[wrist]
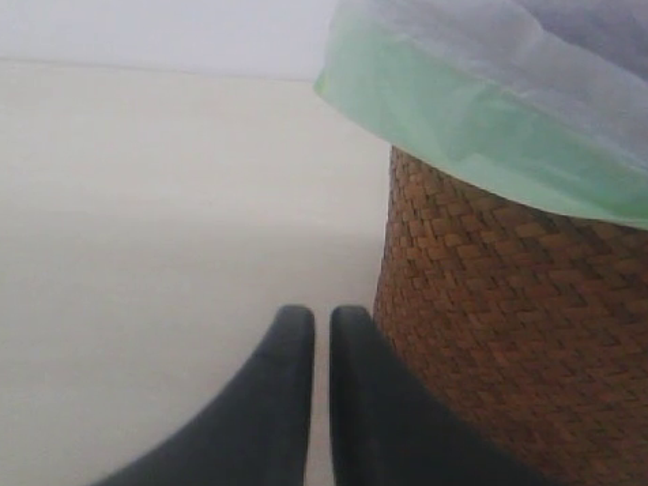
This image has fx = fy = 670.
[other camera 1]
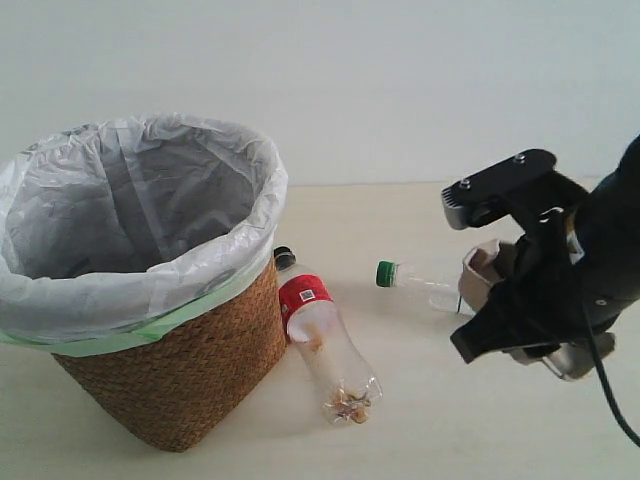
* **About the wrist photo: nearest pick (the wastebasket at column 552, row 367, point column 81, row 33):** the wastebasket at column 552, row 367
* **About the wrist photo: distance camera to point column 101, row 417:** 331 mm
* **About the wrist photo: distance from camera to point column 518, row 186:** 205 mm
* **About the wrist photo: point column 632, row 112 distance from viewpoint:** 179 mm
